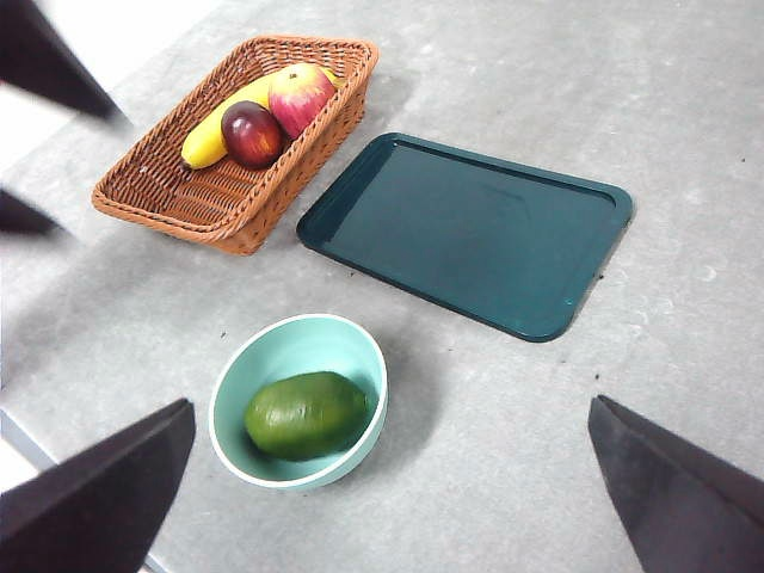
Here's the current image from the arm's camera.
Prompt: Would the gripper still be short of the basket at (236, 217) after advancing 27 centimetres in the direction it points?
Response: yes

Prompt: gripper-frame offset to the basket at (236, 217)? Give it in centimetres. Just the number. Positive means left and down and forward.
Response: [13.2, 4.1, 34.7]

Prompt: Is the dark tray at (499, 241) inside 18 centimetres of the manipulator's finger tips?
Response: no

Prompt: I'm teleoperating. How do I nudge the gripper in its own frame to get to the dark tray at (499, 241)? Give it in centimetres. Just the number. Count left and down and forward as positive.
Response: [-9.0, 5.7, 32.9]

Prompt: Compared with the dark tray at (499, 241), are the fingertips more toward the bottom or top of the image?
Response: bottom

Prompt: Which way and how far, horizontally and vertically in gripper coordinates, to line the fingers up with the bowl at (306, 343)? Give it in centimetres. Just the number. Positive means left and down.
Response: [6.4, 11.2]

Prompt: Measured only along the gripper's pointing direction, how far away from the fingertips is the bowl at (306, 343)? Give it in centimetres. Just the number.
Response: 25.2

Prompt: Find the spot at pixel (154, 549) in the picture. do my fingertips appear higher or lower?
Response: higher

